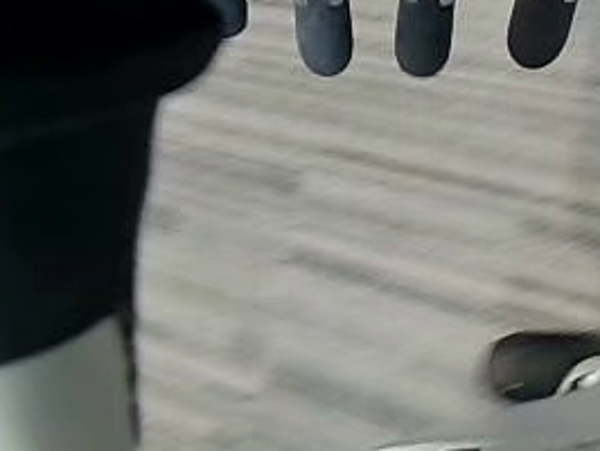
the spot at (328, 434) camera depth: 67.1 centimetres.
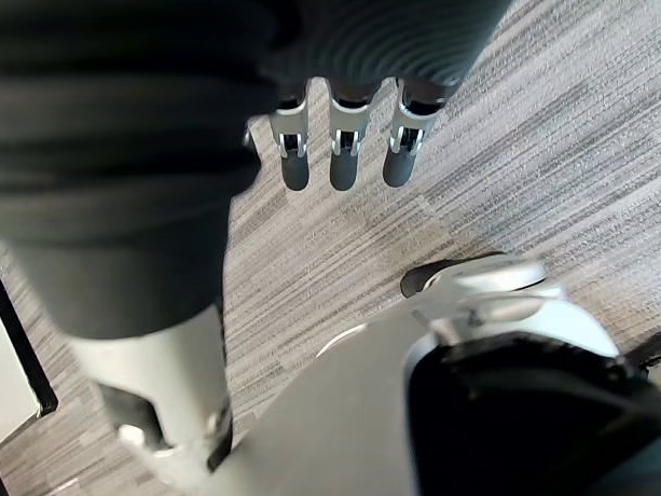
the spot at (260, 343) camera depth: 70.8 centimetres.
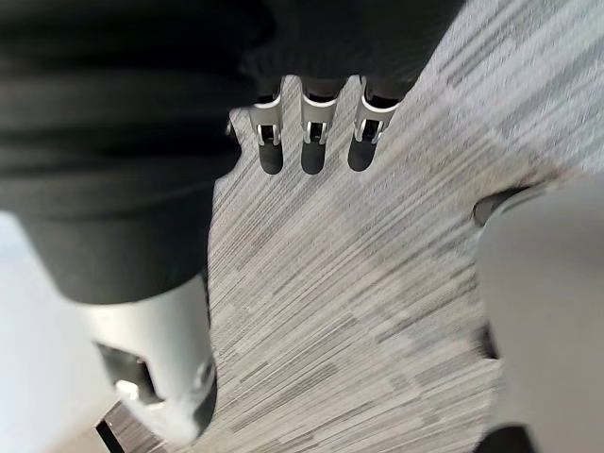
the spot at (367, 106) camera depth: 12.7 centimetres.
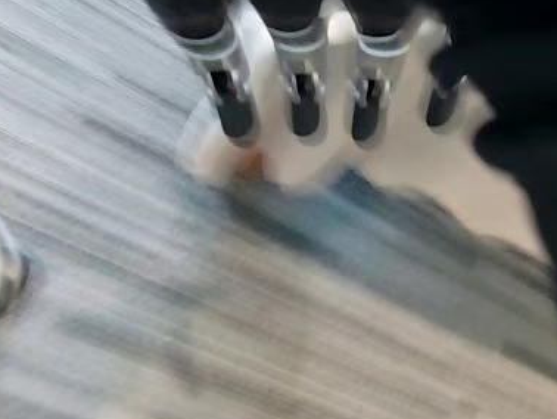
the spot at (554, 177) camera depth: 6.2 centimetres.
